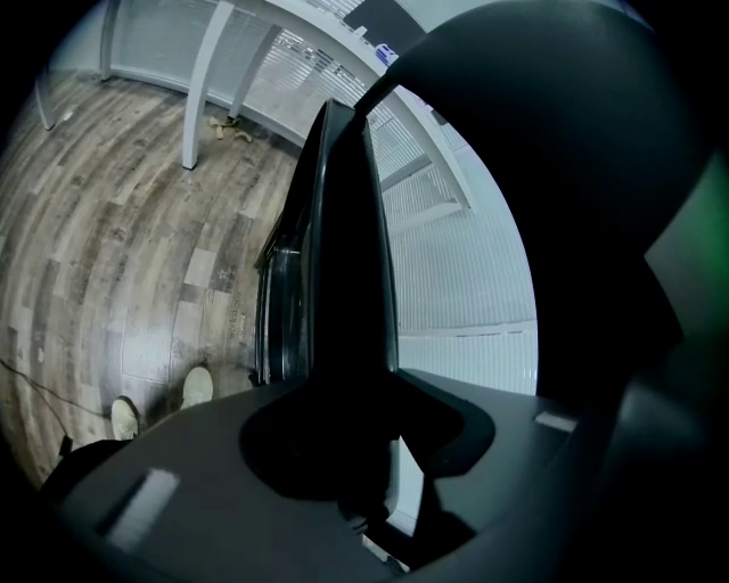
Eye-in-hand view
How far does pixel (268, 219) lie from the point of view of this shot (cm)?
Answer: approx. 74.7 centimeters
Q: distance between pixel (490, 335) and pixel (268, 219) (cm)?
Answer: approx. 115.0 centimeters
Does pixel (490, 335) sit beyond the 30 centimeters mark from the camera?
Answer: yes
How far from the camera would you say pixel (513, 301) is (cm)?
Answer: approx. 58.2 centimeters
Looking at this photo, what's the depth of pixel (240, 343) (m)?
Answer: approx. 0.581 meters
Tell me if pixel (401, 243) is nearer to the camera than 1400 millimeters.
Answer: yes
